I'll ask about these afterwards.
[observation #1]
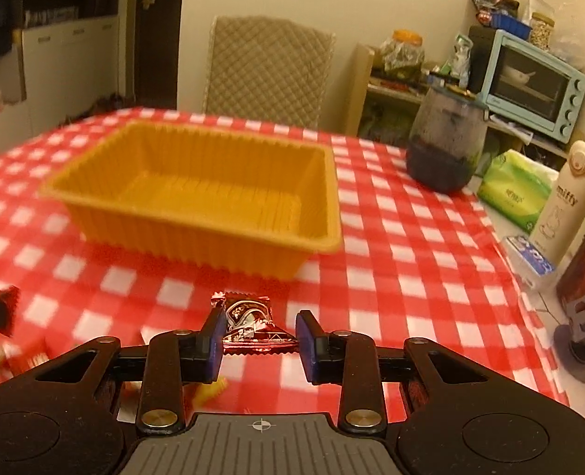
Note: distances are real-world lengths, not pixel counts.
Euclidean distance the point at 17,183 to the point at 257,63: 92 cm.
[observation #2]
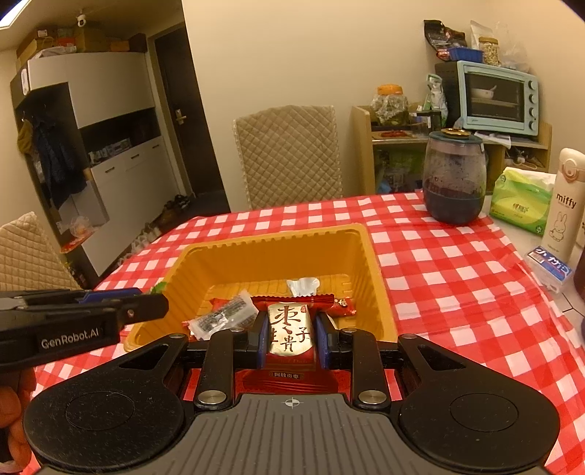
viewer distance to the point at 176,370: 7 cm.
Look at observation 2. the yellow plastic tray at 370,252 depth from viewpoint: 31 cm.
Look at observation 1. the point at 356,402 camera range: 6 cm.
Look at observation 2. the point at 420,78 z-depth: 101 cm.
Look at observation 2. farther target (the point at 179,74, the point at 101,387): The point at 179,74.
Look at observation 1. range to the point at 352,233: 39 cm.
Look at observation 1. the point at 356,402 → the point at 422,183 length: 53 cm.
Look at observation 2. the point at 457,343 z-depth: 25 cm.
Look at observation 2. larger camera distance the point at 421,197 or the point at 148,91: The point at 148,91.
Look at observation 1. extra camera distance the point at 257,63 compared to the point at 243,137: 67 cm.
